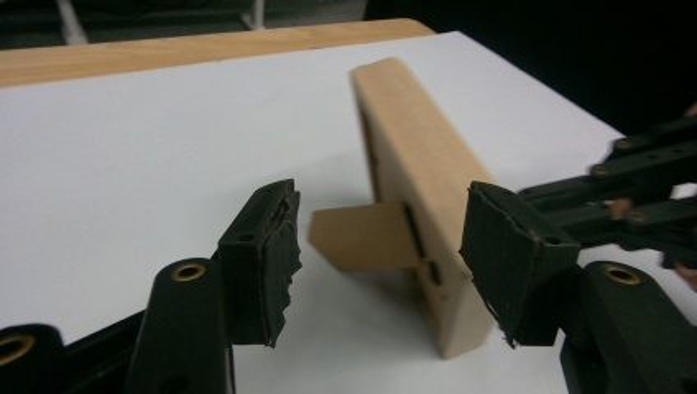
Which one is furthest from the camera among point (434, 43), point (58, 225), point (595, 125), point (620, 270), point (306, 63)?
point (434, 43)

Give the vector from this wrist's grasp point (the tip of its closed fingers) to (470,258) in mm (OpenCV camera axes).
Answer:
(24, 9, -16)

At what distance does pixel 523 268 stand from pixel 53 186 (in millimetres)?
273

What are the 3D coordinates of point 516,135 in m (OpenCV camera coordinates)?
(0.189, -0.070, 0.398)

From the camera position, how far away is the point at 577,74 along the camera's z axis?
647 millimetres

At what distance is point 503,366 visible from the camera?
0.211 meters

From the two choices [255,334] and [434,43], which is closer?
[255,334]

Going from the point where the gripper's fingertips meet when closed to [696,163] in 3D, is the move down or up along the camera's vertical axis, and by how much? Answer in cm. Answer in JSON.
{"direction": "up", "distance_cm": 2.3}

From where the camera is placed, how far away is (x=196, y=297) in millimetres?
62

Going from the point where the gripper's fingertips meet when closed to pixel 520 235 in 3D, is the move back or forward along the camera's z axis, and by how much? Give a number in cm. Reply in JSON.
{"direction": "back", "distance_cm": 3.9}

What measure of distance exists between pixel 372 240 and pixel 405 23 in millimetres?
526

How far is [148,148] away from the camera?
265 mm

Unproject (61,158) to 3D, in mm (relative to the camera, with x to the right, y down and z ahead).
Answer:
(-196, -27, 242)

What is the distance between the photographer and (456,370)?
203 millimetres

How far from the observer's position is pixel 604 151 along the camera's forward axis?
418 millimetres

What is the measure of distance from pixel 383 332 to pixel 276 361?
63mm

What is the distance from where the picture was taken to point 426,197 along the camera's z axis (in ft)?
0.428

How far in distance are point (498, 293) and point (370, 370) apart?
132 millimetres

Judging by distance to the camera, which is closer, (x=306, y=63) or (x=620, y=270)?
(x=620, y=270)

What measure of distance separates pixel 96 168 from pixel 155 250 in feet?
0.273

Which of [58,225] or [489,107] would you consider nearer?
[58,225]

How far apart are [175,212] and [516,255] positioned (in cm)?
21.7

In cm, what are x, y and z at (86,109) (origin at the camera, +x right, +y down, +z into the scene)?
(-20.7, -7.0, 27.9)

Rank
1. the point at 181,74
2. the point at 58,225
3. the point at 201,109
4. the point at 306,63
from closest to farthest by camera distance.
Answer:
the point at 58,225, the point at 201,109, the point at 181,74, the point at 306,63

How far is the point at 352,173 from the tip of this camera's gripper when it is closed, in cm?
18.5

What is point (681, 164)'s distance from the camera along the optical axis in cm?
16.5

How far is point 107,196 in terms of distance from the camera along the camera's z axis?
0.230m
